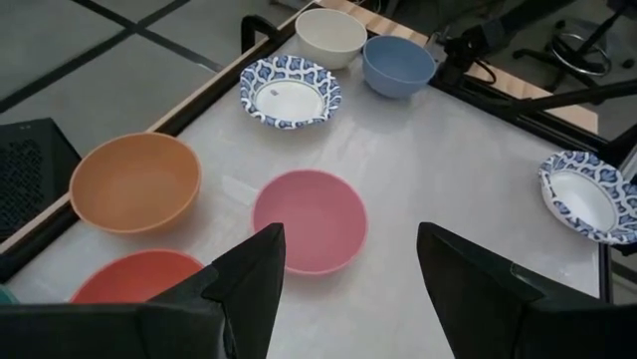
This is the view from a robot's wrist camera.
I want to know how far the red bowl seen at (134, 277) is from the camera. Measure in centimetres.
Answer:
36.6 cm
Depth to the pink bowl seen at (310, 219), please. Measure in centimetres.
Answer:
46.8 cm
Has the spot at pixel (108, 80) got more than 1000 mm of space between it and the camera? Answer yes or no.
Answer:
yes
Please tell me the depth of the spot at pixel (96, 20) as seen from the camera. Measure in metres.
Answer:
1.685 m
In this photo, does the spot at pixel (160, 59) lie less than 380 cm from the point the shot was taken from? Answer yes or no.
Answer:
yes
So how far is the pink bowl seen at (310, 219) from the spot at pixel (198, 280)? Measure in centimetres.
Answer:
40.3 cm
